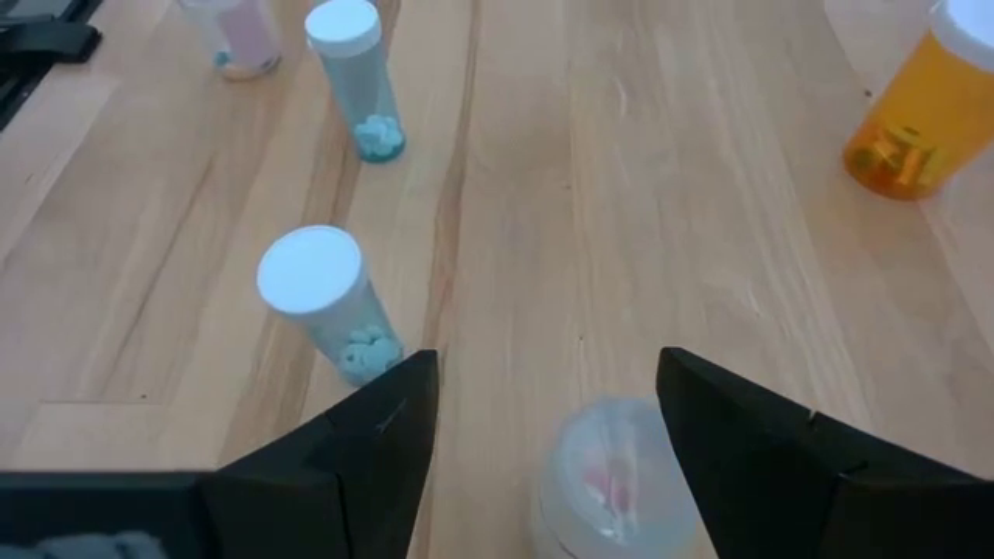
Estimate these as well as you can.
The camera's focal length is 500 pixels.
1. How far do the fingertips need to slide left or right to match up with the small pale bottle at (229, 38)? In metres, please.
left: 0.141 metres
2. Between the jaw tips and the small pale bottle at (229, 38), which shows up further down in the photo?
the jaw tips
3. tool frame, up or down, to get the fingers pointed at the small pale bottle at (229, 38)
up
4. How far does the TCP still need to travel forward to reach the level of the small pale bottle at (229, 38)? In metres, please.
about 0.170 metres
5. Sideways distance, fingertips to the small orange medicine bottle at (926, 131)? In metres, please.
right: 0.145 metres
